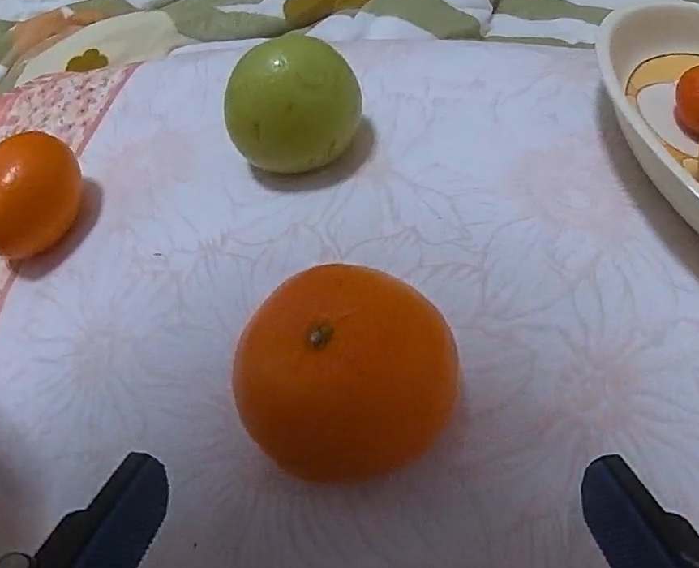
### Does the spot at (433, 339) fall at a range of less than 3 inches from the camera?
no

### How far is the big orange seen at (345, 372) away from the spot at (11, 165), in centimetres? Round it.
approximately 17 centimetres

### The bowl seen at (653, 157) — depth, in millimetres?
approximately 146 millimetres

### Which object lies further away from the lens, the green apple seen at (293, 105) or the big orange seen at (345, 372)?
the green apple

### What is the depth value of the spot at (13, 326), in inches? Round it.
approximately 7 inches

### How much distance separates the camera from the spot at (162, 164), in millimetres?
approximately 219 millimetres

